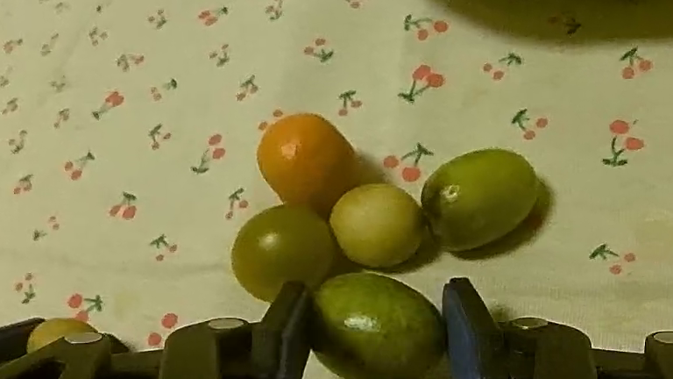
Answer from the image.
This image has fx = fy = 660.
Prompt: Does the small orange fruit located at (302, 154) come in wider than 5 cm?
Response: no

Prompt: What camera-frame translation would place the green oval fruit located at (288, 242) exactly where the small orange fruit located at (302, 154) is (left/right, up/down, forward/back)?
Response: 0.3 cm to the right, 2.4 cm up and 1.2 cm forward

